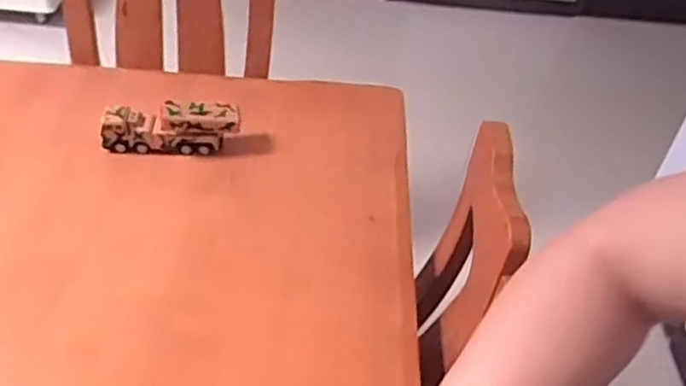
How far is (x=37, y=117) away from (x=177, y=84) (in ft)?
0.685

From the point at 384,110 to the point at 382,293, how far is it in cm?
34.0

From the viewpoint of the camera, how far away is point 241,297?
80.7 centimetres

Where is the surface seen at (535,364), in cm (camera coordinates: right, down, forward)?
(10.8, 9.6, 38.4)

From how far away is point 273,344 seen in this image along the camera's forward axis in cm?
76.8

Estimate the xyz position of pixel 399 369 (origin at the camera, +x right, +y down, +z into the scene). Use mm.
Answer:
(65, 202, 782)

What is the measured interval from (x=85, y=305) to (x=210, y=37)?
94.5cm

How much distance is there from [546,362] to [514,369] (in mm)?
18

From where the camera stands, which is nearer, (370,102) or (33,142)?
(33,142)

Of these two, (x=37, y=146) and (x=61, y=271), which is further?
(x=37, y=146)

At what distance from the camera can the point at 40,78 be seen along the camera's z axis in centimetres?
106.1

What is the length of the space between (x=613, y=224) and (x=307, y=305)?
0.483 m

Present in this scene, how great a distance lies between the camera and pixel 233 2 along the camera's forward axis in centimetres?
148.0

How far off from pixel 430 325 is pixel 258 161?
335 millimetres

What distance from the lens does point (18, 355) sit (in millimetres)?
724

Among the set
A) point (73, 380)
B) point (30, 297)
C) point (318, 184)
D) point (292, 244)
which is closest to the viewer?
point (73, 380)

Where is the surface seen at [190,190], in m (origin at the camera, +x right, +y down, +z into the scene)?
(-0.205, -0.003, 0.915)

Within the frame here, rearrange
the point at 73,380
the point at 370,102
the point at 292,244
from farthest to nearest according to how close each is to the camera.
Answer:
1. the point at 370,102
2. the point at 292,244
3. the point at 73,380

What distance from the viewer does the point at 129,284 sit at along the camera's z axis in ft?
2.592

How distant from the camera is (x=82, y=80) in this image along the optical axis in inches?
42.19

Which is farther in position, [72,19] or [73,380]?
[72,19]

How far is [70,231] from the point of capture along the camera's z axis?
848 mm

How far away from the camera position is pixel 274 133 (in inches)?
39.78
